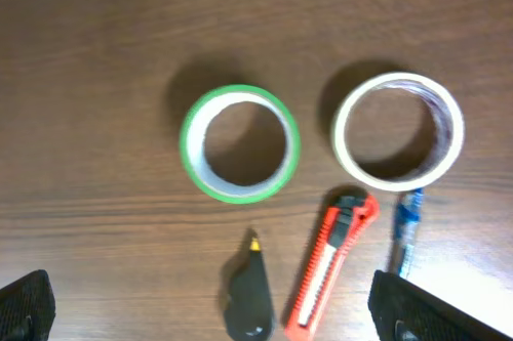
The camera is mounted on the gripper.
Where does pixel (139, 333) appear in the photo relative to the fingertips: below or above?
below

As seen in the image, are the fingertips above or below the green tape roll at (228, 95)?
below

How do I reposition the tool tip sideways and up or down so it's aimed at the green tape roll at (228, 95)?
right by 0.9 cm; up by 1.4 cm

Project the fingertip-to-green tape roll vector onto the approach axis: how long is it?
18.6 cm

